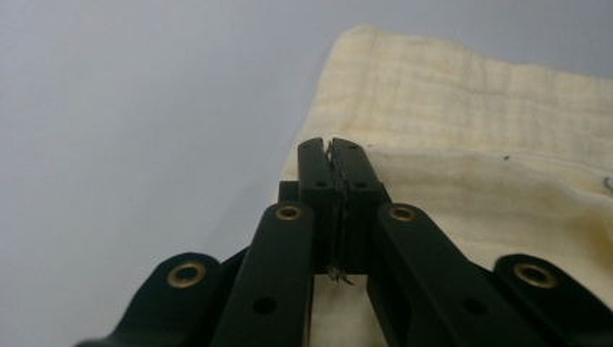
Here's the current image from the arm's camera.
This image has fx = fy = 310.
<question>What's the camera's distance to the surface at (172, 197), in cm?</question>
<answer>about 12.0 centimeters</answer>
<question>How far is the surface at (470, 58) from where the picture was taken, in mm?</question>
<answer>about 132 millimeters</answer>
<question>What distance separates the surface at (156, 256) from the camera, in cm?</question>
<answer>about 11.1 centimeters</answer>
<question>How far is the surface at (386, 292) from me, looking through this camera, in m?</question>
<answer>about 0.074 meters</answer>
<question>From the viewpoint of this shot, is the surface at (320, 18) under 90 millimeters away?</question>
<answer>no</answer>
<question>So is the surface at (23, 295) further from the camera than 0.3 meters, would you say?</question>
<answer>no</answer>
